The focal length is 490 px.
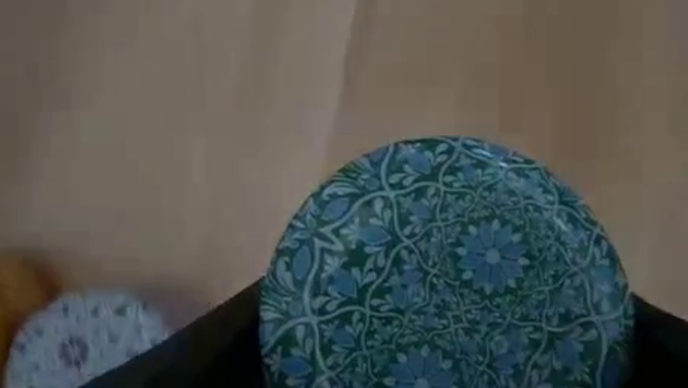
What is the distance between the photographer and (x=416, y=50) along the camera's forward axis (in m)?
0.196

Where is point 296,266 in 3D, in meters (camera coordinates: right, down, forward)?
(-0.007, 0.011, 0.077)

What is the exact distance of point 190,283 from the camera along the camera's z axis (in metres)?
0.198

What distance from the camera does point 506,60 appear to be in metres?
0.189

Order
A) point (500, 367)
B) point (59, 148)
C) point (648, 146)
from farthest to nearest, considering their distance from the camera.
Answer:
point (59, 148)
point (648, 146)
point (500, 367)

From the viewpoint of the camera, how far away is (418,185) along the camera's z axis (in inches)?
3.05

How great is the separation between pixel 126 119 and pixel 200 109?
3.2cm

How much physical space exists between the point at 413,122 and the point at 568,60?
0.211ft

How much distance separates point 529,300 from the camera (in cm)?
7.2

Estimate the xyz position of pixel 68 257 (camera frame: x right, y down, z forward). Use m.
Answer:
(-0.113, 0.027, 0.208)

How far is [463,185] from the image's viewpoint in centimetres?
7.7

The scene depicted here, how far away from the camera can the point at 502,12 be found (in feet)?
0.629

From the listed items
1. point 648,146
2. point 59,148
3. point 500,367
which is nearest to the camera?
point 500,367

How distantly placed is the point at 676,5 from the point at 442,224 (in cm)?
17.3

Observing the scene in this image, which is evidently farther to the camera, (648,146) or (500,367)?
(648,146)

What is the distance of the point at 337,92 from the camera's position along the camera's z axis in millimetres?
199

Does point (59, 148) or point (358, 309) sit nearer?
point (358, 309)

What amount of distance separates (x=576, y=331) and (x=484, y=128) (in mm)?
126

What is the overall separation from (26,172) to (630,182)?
0.244 metres

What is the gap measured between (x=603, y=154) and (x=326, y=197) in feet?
0.464

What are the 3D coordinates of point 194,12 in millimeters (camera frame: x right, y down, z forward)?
(-63, -76, 216)

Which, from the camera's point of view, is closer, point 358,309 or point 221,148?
point 358,309

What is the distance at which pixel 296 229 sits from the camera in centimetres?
7.9
